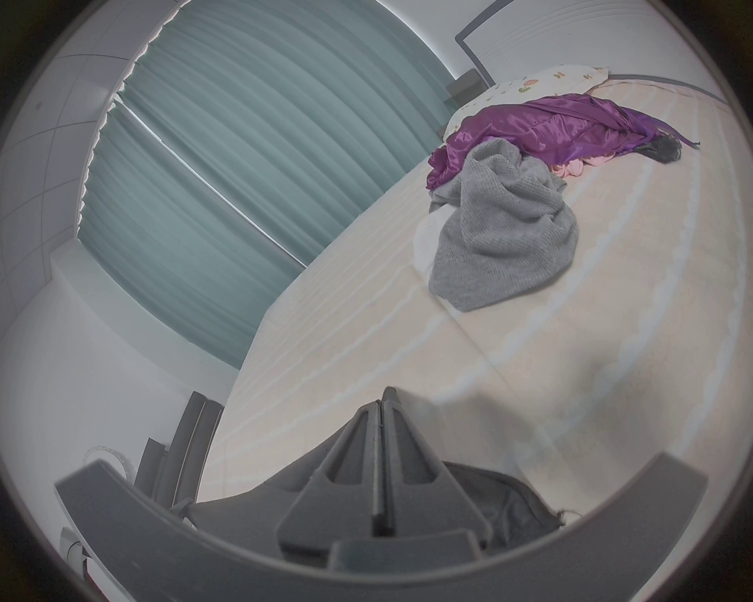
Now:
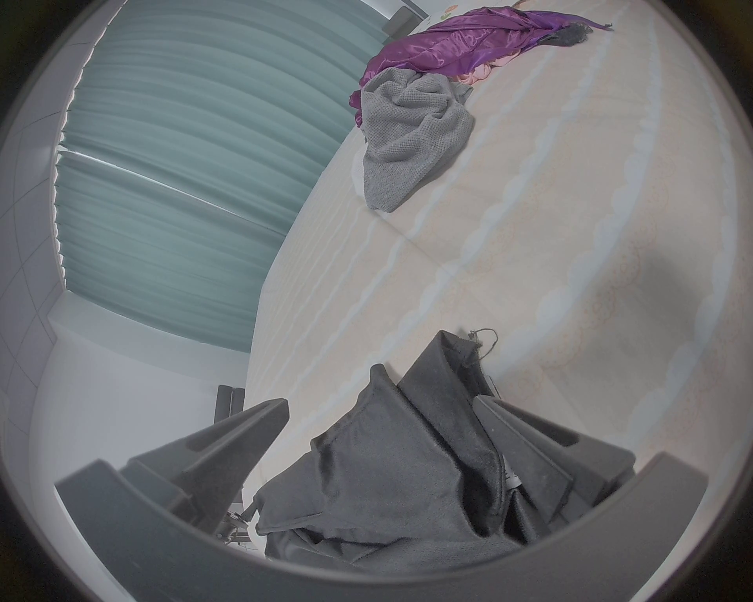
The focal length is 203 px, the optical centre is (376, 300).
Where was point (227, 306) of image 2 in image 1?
[226, 315]
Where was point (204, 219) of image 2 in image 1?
[229, 224]
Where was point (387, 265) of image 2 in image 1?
[458, 389]
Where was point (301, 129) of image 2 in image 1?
[348, 167]
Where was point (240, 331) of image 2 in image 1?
[233, 342]
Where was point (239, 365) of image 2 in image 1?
[223, 379]
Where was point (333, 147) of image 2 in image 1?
[375, 193]
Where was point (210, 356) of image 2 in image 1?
[194, 358]
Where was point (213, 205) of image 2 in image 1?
[242, 214]
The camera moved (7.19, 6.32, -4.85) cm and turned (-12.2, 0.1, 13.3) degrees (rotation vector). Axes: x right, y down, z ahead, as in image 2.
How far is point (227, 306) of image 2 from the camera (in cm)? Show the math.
In image 1: (226, 315)
Lens distortion: too large to triangulate
Depth by eye ≈ 183.0 cm
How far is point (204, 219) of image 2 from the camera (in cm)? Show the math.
In image 1: (229, 224)
Lens distortion: too large to triangulate
Depth by eye ≈ 120.6 cm
